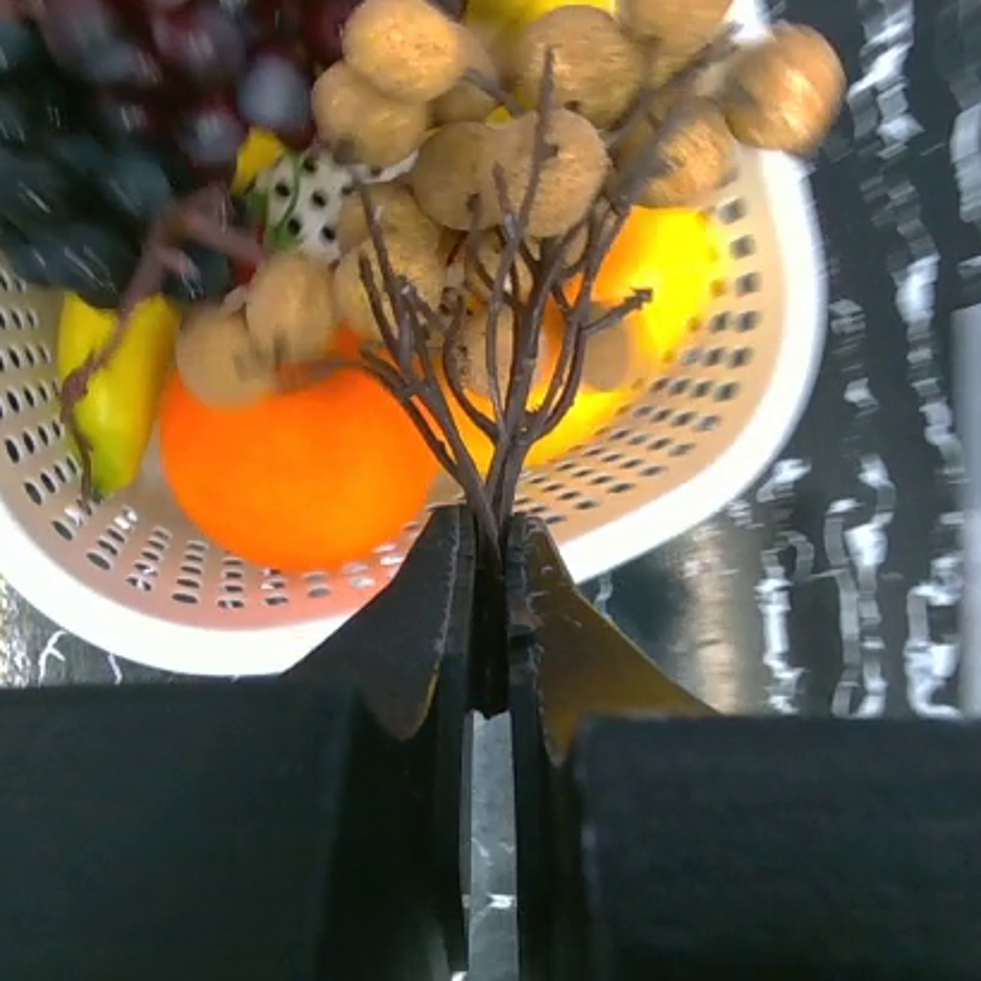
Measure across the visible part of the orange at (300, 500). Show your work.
Physical size: about 5.0 cm
Edges: (296, 390), (303, 570)
Apparent size = sqrt((303 - 296)^2 + (570 - 390)^2) = 180 px
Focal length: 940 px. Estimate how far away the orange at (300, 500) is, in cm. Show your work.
Depth = focal length * physical size / apparent size = 940 * 5.0 / 180 = 26.1 cm
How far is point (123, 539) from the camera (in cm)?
26.0
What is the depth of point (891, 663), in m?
0.387
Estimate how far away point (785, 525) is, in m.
0.374
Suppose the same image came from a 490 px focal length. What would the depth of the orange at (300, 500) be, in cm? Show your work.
Depth = focal length * physical size / apparent size = 490 * 5.0 / 180 = 13.6 cm
